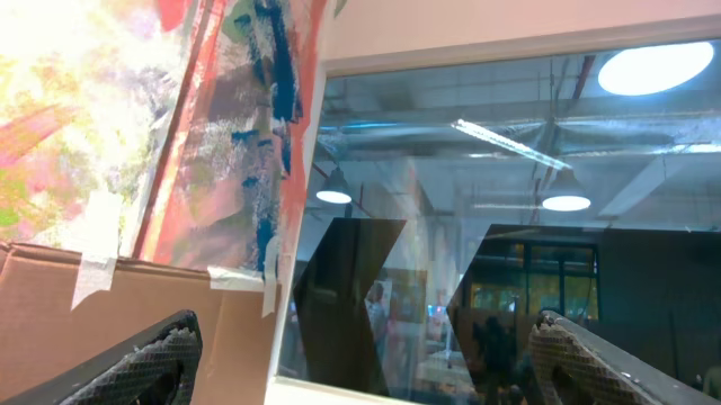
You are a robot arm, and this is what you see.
Of pixel (625, 369) and pixel (245, 309), the lower depth value goes to pixel (625, 369).
From the viewpoint of this photo, pixel (34, 249) is 44.0 centimetres away.
Seen from the camera, pixel (133, 273) lies at a depth of 56.2 centimetres.
Straight-line distance, pixel (245, 309) to pixel (625, 369): 84.5 centimetres.
Along the camera's viewing axis, pixel (423, 18) is 103.7 centimetres out.
